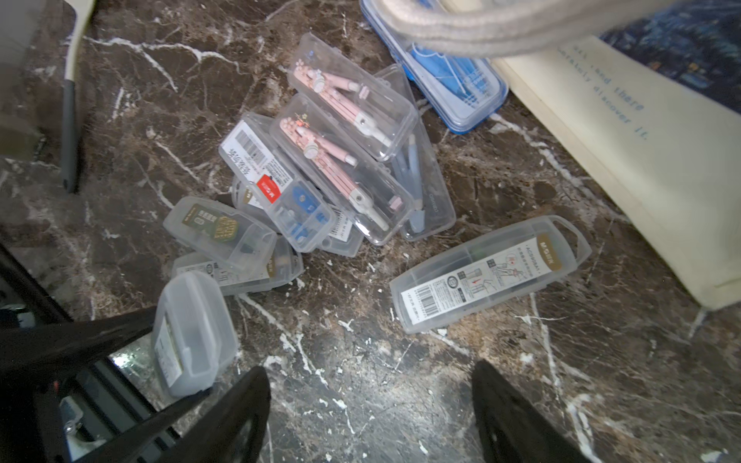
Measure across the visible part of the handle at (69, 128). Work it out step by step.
True size ≈ 13.4 cm
Endpoints: (68, 192), (70, 80)
Size in the image = √((70 − 68)² + (192 − 80)²) = 112 px
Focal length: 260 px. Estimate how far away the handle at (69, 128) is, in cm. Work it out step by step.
Depth = focal length × true size / size in the image = 260 × 13.4 / 112 = 31.1 cm
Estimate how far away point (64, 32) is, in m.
0.360
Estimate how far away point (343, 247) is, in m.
0.215
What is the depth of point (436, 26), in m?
0.094
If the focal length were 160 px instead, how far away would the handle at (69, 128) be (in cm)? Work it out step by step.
Depth = focal length × true size / size in the image = 160 × 13.4 / 112 = 19.1 cm
